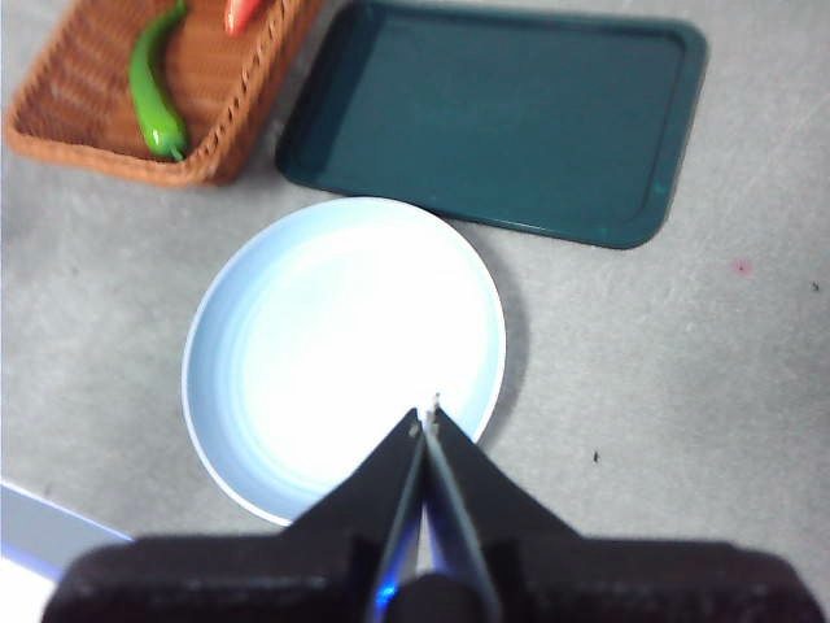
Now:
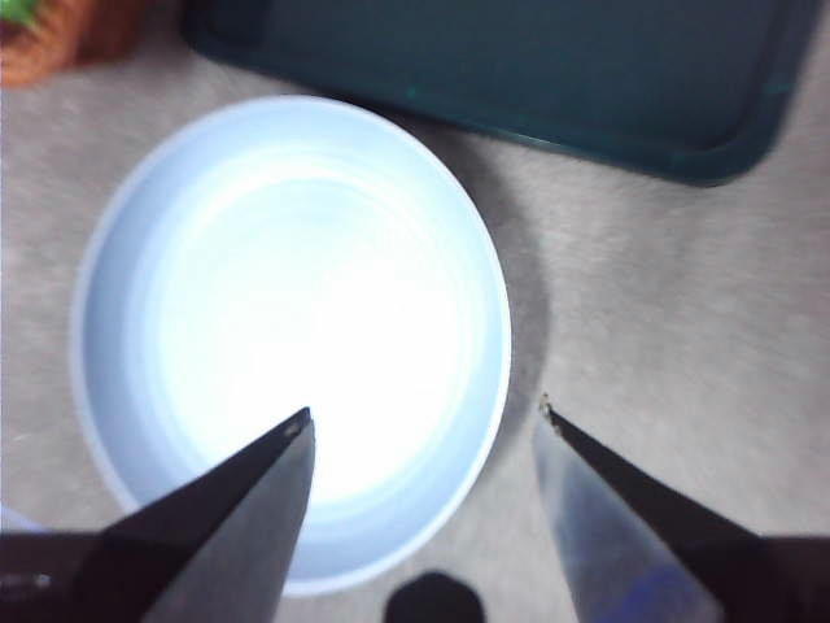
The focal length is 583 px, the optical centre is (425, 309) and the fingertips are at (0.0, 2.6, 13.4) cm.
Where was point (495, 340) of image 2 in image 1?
[493, 344]
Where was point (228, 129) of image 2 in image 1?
[313, 219]
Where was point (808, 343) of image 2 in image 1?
[696, 339]
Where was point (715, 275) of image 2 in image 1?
[634, 302]
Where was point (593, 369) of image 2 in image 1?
[560, 365]
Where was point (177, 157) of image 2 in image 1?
[277, 233]
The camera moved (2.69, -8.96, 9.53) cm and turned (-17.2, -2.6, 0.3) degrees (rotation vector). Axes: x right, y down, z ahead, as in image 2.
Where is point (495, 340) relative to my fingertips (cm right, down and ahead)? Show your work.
In image 1: (493, 344)
Lens distortion: small
Corrected for the turn = (493, 344) rotated by (17.2, 2.6, -0.3) degrees = (522, 165)
Parallax in y = 165 - 340 = -175 px
Pixels from centre = 165 - 309 = -144 px
Depth = (focal length * move down - pixels from centre * move ahead) / parallax = (583 * (-8.96) - (-144) * 9.53) / (-175) = (-5223.68 - (-1372.32)) / (-175) = -3851.36 / (-175) = 22.0 cm
Right of the camera = (x - centre x) * depth / focal length = (495 - 425) * 22.0 / 583 = 2.6 cm
Down from the camera = (y - centre y) * depth / focal length = (340 - 309) * 22.0 / 583 = 1.2 cm
From the fingertips = (right, down, depth) - fingertips = (2.6, 1.2, 22.0) - (0.0, 2.6, 13.4) = (2.6, -1.4, 8.6) cm
Would closing now pinch that exact spot? no
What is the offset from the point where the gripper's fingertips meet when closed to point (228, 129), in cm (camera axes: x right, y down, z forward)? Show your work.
In image 1: (313, 219)
Lens distortion: small
Corrected for the turn = (313, 219) rotated by (17.2, 2.6, -0.3) degrees = (330, 27)
Parallax in x = 330 - 228 = 102 px
Pixels from centre = 330 - 425 = -95 px
Depth = (focal length * move right - pixels from centre * move ahead) / parallax = (583 * 2.69 - (-95) * 9.53) / 102 = (1568.27 - (-905.35)) / 102 = 2473.62 / 102 = 24.3 cm
Right of the camera = (x - centre x) * depth / focal length = (228 - 425) * 24.3 / 583 = -8.2 cm
Down from the camera = (y - centre y) * depth / focal length = (129 - 309) * 24.3 / 583 = -7.5 cm
From the fingertips = (right, down, depth) - fingertips = (-8.2, -7.5, 24.3) - (0.0, 2.6, 13.4) = (-8.2, -10.1, 10.9) cm
Would closing now pinch that exact spot? no
